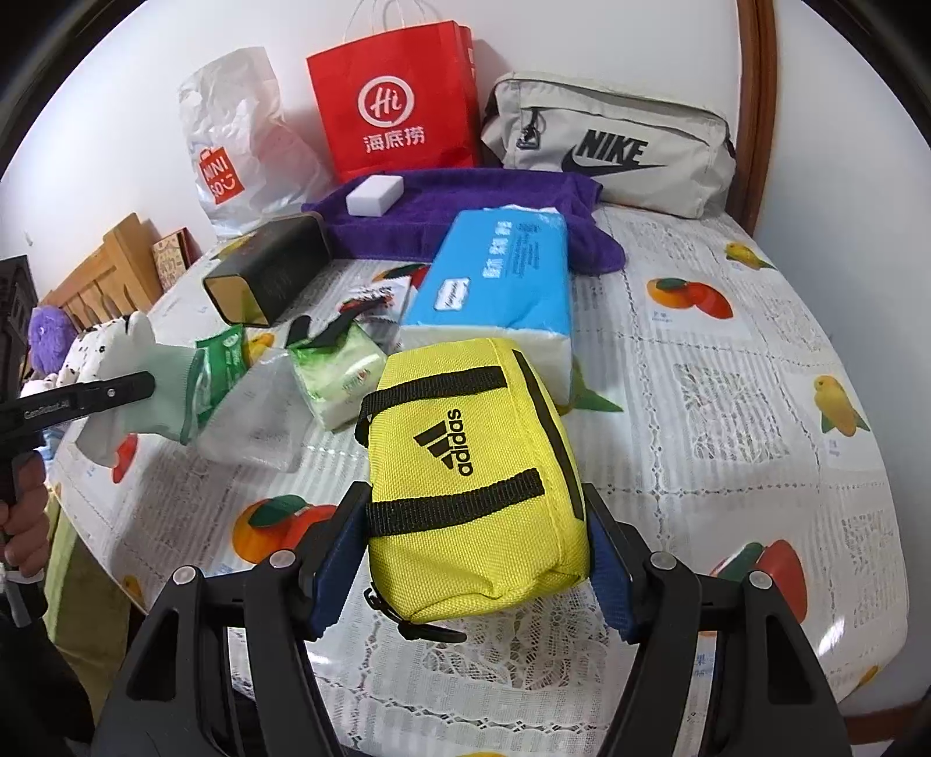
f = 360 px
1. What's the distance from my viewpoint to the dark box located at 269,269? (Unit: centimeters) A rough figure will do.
27
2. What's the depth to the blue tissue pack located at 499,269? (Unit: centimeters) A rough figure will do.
19
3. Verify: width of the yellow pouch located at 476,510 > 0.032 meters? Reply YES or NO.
YES
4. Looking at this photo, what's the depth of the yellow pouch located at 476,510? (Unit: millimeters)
99
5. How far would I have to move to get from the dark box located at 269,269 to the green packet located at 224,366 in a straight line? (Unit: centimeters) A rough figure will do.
9
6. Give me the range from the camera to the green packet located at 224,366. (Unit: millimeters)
256
